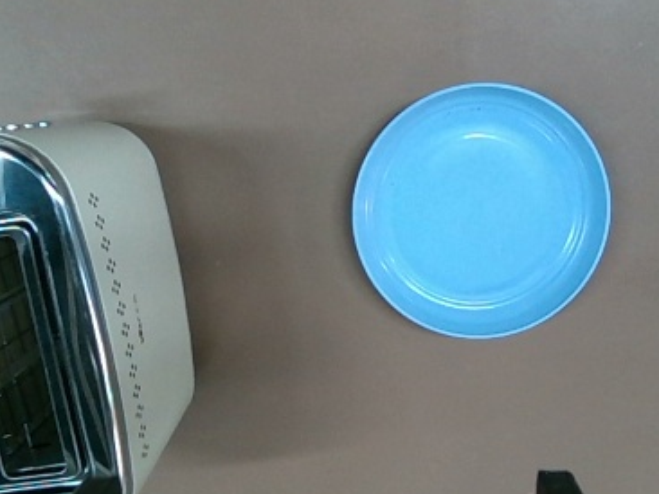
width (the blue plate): 19.9 centimetres
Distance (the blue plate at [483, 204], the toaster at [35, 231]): 32.2 centimetres
